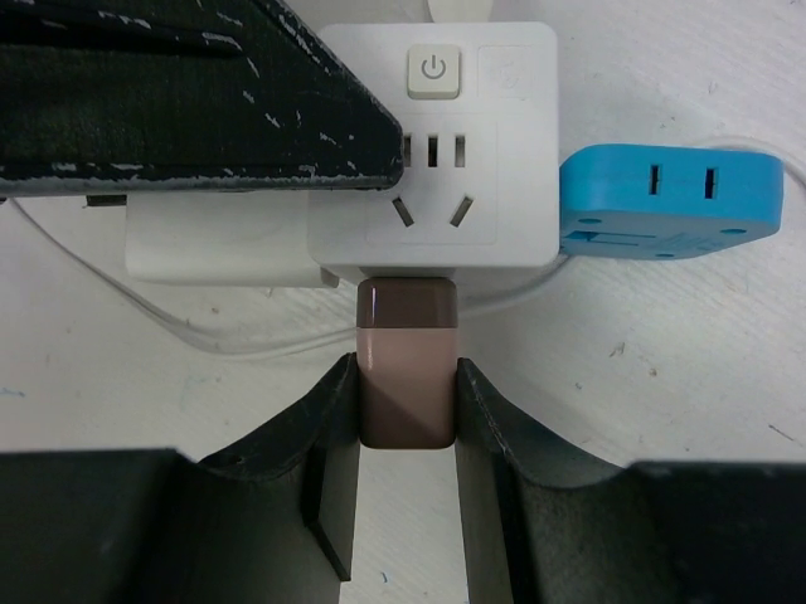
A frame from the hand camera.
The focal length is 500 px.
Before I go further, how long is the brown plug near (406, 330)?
Probably 4cm.
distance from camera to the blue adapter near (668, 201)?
Maybe 11cm.
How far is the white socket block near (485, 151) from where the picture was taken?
I'd say 11cm.
